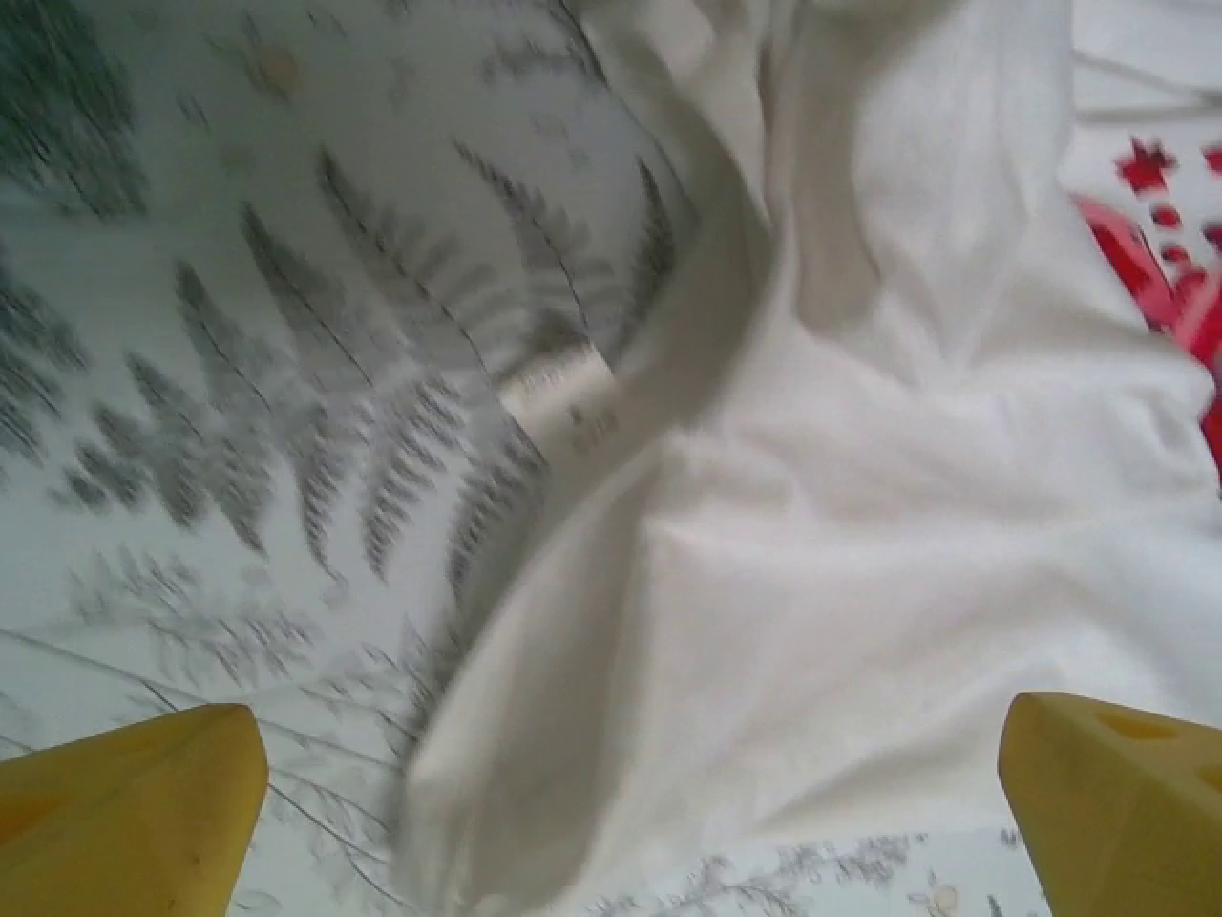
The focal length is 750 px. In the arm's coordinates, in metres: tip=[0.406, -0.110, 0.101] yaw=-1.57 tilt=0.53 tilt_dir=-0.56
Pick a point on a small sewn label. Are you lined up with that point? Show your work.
Small sewn label: at (568, 404)
Spot straight below the gripper: (521, 605)
Offset right in the image ≈ 0.012 m
Offset up in the image ≈ 0.047 m
Image right, in the arm's axes = (cos(yaw), sin(yaw)) = (cos(-1.57), sin(-1.57)) = (0.001, -1.000)
Image up, in the arm's axes = (-sin(yaw), cos(yaw)) = (1.000, 0.001)
Move = offset right × image right + offset up × image up = 0.012 × (0.001, -1.000) + 0.047 × (1.000, 0.001) = (0.047, -0.012) m
Target = tip + move = (0.406, -0.110) + (0.047, -0.012) = (0.453, -0.122) m
Length of the move = √(0.047² + (-0.012)²) = 0.049 m
Lined up (within 0.02 m)? 0.049 ≥ 0.02, so no
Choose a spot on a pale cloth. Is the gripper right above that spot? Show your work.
Pale cloth: at (858, 575)
Spot straight below the gripper: (521, 605)
Offset right in the image ≈ 0.091 m
Offset up in the image ≈ 0.002 m
Image right, in the arm's axes = (cos(yaw), sin(yaw)) = (cos(-1.57), sin(-1.57)) = (0.001, -1.000)
Image up, in the arm's axes = (-sin(yaw), cos(yaw)) = (1.000, 0.001)
Move = offset right × image right + offset up × image up = 0.091 × (0.001, -1.000) + 0.002 × (1.000, 0.001) = (0.002, -0.091) m
Target = tip + move = (0.406, -0.110) + (0.002, -0.091) = (0.408, -0.201) m
Length of the move = √(0.002² + (-0.091)²) = 0.091 m
Lined up (within 0.02 m)? 0.091 ≥ 0.02, so no
